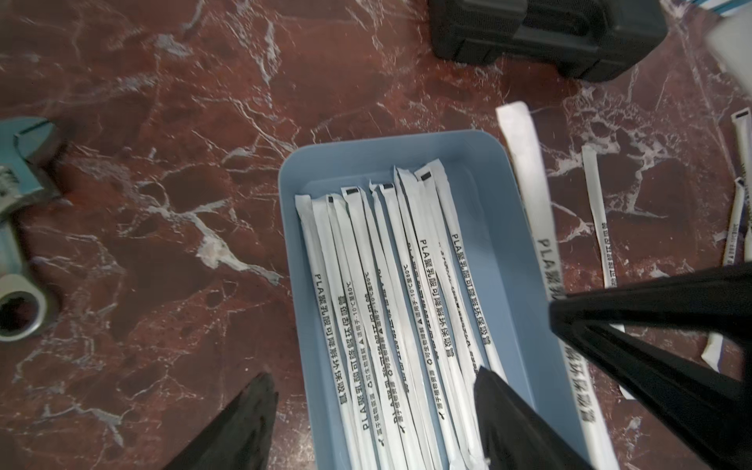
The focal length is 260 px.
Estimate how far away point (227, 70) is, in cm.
24.0
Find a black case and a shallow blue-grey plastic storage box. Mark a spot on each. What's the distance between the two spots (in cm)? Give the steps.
Black case: at (593, 36), depth ≈ 26.8 cm
Shallow blue-grey plastic storage box: at (325, 167), depth ≈ 21.5 cm
Difference in the image plane ≈ 29.7 cm
Depth difference = 26.8 − 21.5 = 5.3 cm
Distance = √(difference in the image plane² + depth difference²) = √(29.7² + 5.3²) = 30.2 cm
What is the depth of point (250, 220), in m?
0.21
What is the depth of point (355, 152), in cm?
20.8
